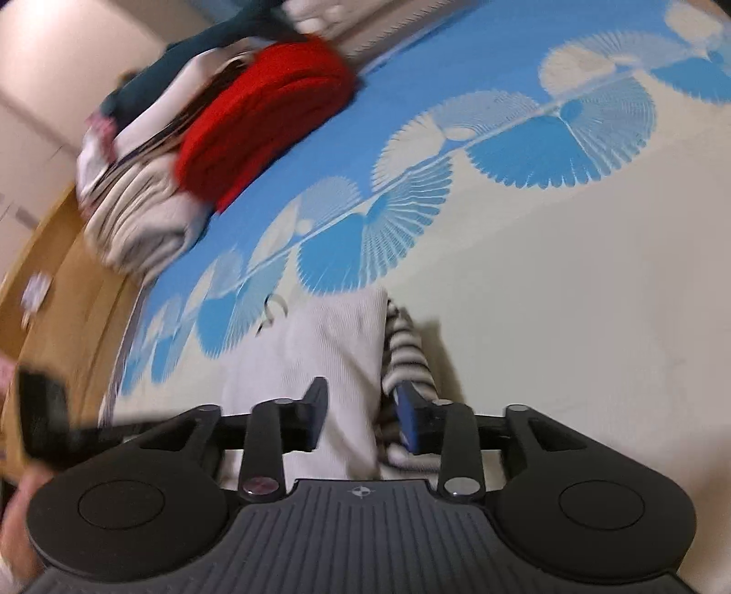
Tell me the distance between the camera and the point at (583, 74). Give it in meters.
The camera is 0.310m from the point at (583, 74).
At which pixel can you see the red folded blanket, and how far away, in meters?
(265, 114), 0.722m
